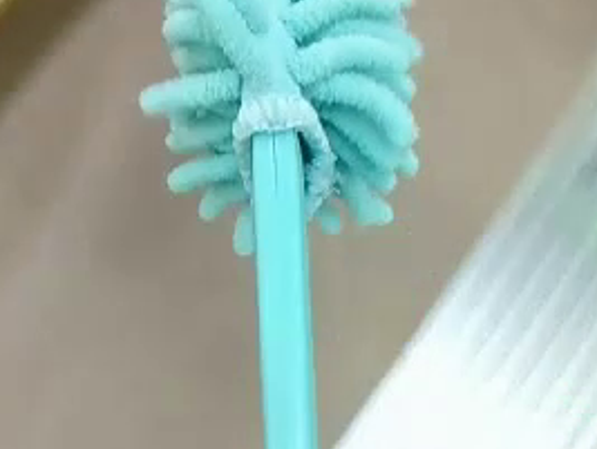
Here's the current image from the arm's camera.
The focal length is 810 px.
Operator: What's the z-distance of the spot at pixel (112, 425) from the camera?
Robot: Approximately 63.9 centimetres
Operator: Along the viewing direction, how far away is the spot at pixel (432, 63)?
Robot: Approximately 75.0 centimetres
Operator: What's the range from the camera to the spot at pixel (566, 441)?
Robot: Approximately 83.0 centimetres
